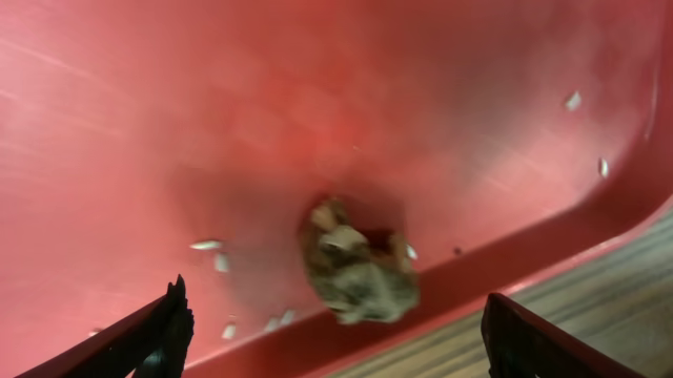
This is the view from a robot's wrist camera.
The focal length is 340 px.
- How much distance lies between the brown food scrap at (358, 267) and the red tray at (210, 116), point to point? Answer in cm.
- 6.2cm
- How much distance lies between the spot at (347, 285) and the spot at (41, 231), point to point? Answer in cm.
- 9.2cm
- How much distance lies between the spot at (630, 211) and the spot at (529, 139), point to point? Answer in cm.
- 5.6cm
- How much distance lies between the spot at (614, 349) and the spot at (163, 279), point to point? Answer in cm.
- 23.3cm
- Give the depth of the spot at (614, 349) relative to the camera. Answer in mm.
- 188mm
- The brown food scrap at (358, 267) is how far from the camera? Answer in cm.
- 10.2cm
